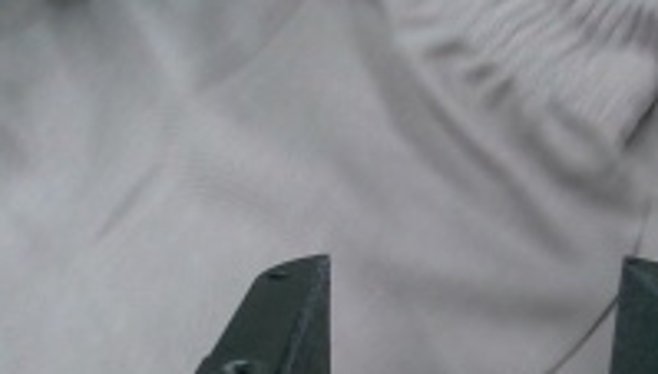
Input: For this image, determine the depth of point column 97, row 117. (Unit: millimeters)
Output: 206 millimeters
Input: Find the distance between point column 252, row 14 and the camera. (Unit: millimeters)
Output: 219 millimeters
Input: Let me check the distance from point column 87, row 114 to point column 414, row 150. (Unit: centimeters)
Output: 9.2 centimeters
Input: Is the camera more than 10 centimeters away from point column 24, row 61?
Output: Yep
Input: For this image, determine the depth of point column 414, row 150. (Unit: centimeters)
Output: 18.2 centimeters
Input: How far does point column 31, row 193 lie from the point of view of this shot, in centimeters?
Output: 19.4 centimeters
